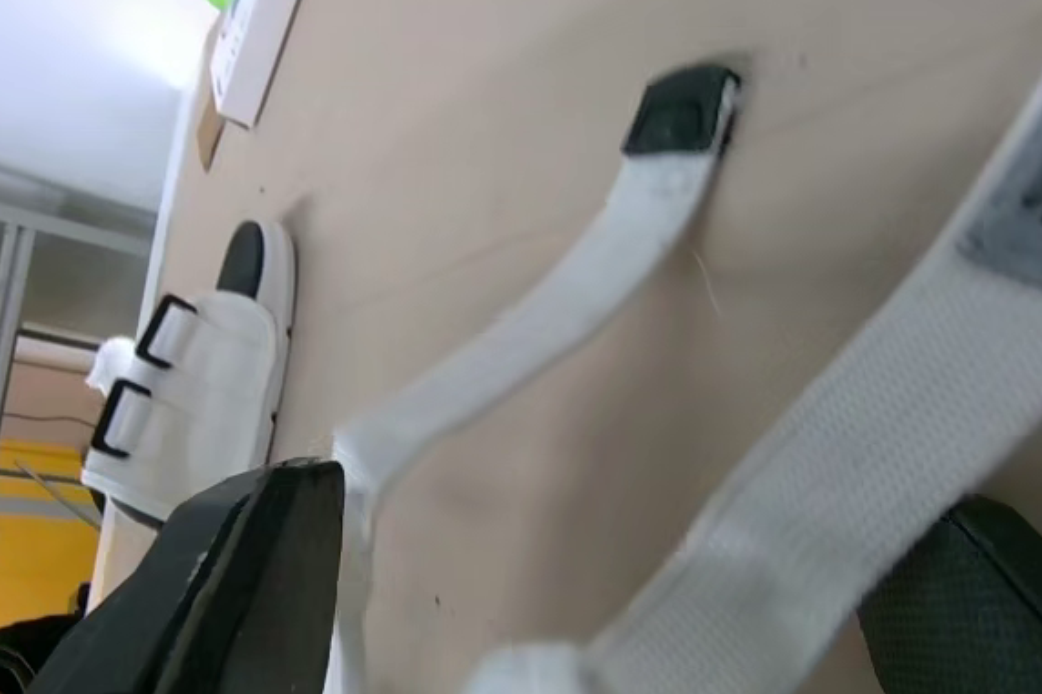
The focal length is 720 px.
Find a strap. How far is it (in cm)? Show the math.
Pixel: (982, 341)
Edges: (810, 389), (953, 502)
Span in the image = √((953 - 810)² + (502 - 389)²) = 182 px
Physical span ≈ 1.9 cm
Depth = focal length × physical span / span in the image = 720 × 1.9 / 182 = 7.5 cm
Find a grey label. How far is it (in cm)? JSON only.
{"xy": [1031, 234], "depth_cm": 7.5}
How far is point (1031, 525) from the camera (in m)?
0.075
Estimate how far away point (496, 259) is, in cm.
17.6
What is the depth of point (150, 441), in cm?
30.0
